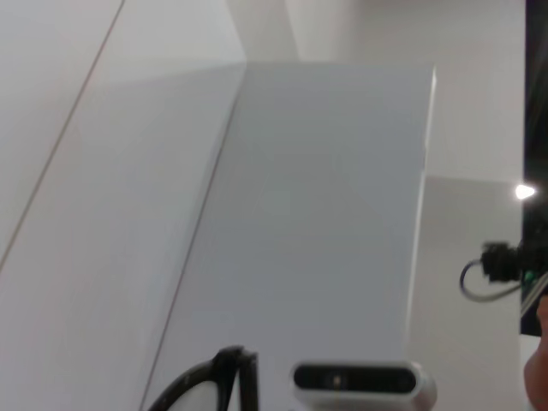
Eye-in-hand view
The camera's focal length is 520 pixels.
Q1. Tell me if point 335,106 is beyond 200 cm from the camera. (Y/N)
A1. N

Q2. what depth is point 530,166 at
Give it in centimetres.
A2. About 426.4 cm.

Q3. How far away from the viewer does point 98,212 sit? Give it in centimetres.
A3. That's 66.5 cm.

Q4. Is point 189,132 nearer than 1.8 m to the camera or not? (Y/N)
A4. Y

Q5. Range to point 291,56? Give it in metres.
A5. I'd say 1.448 m.

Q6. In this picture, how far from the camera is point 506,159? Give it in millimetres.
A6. It's about 1934 mm away.

